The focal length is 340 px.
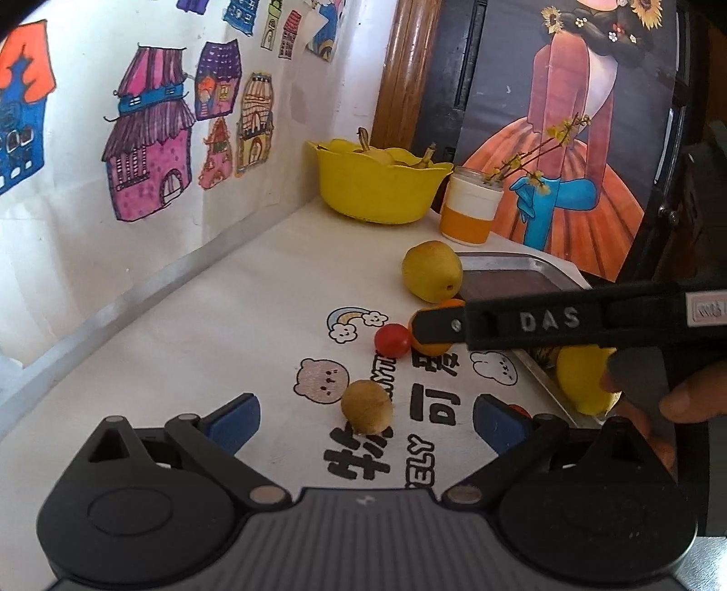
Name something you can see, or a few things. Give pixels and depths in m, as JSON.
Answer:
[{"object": "lemon", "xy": [584, 380], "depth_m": 0.190}, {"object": "small brown kiwi", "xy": [367, 406], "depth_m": 0.159}]

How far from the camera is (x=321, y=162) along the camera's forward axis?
1.379 ft

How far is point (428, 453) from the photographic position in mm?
165

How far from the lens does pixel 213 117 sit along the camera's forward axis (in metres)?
0.20

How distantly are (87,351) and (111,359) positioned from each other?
0.061 ft

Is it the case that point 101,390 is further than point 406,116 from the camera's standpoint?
No

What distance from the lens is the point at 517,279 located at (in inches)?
15.26

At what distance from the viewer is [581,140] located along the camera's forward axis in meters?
0.63

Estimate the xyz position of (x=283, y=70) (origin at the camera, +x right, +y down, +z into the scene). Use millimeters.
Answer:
(-88, -260, 282)

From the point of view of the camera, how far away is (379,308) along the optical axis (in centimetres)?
28.0

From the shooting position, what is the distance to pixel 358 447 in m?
0.16

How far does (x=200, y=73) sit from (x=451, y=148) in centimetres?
67.6

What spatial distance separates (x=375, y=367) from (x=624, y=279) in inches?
38.79

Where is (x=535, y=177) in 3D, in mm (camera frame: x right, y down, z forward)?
(226, -184, 381)

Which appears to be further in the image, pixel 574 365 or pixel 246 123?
pixel 246 123

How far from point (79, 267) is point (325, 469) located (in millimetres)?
161

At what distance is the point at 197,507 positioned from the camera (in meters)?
0.05

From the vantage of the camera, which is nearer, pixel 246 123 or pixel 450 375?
pixel 450 375
